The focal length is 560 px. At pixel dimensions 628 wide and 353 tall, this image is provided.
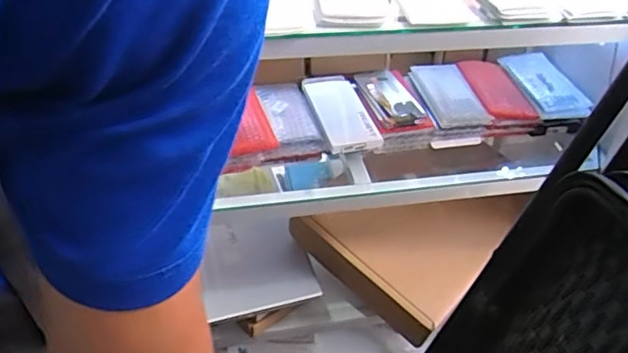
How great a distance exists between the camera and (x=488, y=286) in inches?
25.61

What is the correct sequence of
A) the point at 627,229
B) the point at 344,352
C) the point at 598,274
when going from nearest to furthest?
the point at 627,229
the point at 598,274
the point at 344,352

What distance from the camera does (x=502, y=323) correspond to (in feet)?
2.068

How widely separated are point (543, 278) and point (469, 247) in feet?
1.292

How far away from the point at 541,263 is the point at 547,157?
1.599 ft

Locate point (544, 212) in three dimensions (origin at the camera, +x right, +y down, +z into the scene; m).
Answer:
(0.238, 0.037, 0.570)

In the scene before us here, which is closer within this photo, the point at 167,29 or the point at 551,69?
the point at 167,29

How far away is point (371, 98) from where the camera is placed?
0.911 m

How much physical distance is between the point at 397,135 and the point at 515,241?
1.022ft

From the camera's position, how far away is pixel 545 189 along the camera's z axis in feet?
1.871

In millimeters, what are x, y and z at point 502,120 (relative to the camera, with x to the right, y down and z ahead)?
(297, -89, 871)

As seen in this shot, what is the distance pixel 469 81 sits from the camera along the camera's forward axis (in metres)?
0.967

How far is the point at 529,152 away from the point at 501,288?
514 mm

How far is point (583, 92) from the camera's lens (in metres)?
0.885

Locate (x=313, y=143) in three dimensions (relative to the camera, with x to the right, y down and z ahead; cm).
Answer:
(-0.1, -5.1, 86.2)

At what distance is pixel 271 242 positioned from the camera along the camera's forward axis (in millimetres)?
974

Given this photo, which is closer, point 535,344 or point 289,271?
point 535,344

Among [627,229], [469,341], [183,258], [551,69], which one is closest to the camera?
[183,258]

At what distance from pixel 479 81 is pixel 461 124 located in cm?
14.6

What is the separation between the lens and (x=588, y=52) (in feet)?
2.882

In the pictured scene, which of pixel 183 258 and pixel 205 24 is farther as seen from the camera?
pixel 183 258

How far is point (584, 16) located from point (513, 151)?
39.9cm

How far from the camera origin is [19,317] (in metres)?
0.454
